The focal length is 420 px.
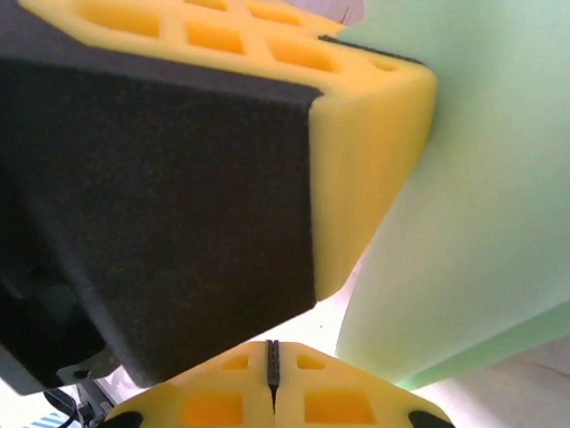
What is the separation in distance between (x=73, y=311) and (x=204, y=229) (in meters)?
0.036

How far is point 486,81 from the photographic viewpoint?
0.071 m

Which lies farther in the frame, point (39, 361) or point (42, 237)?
point (39, 361)

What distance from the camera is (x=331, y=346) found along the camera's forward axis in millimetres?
119

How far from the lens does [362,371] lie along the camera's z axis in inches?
2.97

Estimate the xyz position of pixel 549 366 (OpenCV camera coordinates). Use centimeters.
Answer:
(4.6, 2.7, 7.6)

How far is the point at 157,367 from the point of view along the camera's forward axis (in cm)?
6.4

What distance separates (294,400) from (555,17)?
69 mm

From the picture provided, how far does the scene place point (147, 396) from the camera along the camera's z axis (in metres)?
0.067

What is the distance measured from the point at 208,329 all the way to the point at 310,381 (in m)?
0.022

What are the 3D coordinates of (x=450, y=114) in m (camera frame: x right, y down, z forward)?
(0.030, -0.018, 0.077)

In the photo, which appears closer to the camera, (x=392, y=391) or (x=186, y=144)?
(x=186, y=144)

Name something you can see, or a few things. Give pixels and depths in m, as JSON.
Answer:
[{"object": "sheet", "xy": [497, 184], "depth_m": 0.074}]

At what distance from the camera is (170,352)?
62mm

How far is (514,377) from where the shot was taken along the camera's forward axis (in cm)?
8.1

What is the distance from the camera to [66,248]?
0.150ft

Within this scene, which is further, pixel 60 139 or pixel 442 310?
pixel 442 310

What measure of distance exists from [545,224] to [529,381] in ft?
0.100
